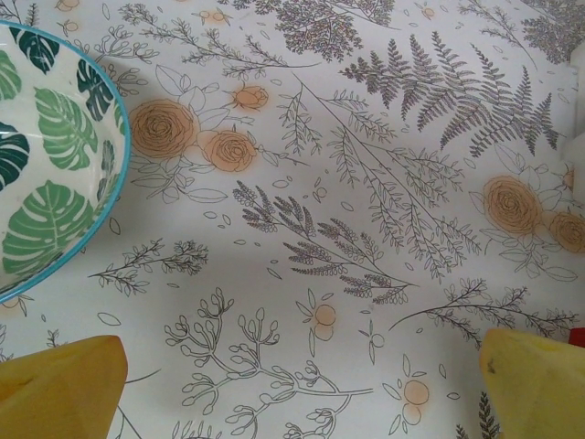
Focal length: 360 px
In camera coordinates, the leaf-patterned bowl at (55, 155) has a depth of 0.175 m.
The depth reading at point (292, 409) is 0.163 m.
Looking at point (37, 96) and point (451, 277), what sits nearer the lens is point (37, 96).
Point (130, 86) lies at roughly 0.208 m from the camera.
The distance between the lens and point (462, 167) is 0.225 m.
